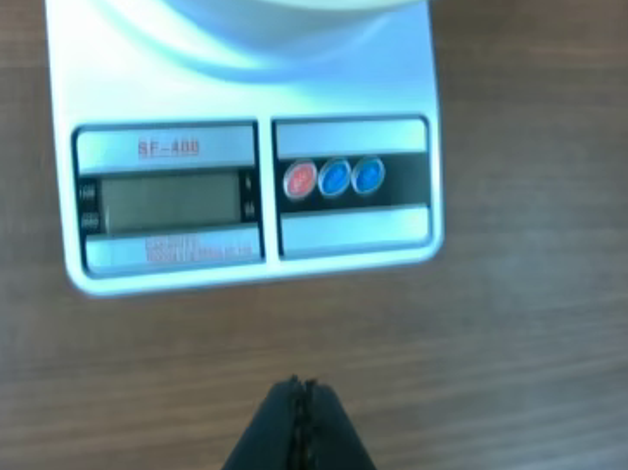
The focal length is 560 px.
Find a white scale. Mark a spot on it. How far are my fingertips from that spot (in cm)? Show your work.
Where the fingertips would meet: at (303, 412), depth ≈ 9.5 cm
White scale: at (248, 159), depth ≈ 21.8 cm
Forward = object depth − fingertip depth = 21.8 − 9.5 = 12.3 cm
Right of the fingertips ≈ -2.3 cm
Down from the fingertips ≈ -5.5 cm
Distance = √(forward² + right² + down²) = √(12.3² + (-2.3)² + (-5.5)²) = 13.7 cm
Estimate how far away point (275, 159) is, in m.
0.221
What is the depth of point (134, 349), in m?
0.224
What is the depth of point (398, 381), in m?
0.252
